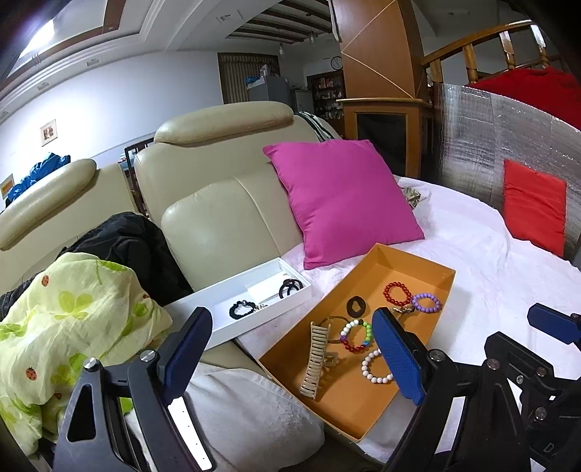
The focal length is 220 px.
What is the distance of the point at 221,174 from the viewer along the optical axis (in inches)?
23.88

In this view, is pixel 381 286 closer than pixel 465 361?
No

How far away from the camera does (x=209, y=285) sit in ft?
1.716

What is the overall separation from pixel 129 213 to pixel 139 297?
0.292m

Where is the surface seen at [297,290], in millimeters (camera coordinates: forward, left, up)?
(471, -15, -87)

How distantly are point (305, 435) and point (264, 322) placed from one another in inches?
9.31

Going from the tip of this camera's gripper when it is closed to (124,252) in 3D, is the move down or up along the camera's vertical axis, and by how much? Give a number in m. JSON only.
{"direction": "up", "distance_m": 0.028}

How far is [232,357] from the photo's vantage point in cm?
37.8

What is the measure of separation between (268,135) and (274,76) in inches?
156.90

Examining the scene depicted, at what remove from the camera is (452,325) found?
329 millimetres

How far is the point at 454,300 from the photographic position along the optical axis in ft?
1.233

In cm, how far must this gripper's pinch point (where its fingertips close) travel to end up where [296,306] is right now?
33.9

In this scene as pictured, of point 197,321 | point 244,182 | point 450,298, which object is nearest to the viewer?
point 197,321

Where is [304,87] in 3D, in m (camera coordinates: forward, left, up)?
(4.469, -0.365, 4.010)

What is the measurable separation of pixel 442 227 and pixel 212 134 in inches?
31.77

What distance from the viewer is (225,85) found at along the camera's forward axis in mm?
3354

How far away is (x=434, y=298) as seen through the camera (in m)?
0.382

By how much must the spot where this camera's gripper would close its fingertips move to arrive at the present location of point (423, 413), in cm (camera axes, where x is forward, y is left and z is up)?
(-8.7, -4.0, -1.4)

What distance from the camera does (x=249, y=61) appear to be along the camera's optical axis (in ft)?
11.120

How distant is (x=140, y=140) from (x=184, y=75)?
1.422m

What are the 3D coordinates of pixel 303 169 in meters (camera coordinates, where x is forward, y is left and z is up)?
(0.546, -0.034, 0.204)

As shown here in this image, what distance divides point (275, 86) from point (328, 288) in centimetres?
446.1

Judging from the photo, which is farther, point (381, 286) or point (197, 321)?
point (381, 286)

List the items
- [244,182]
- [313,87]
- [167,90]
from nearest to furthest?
[244,182]
[167,90]
[313,87]

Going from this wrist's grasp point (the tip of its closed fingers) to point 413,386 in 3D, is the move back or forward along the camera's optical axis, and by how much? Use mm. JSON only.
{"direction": "back", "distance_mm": 69}

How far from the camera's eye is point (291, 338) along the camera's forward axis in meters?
0.352

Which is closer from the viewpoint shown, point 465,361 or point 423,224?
point 465,361
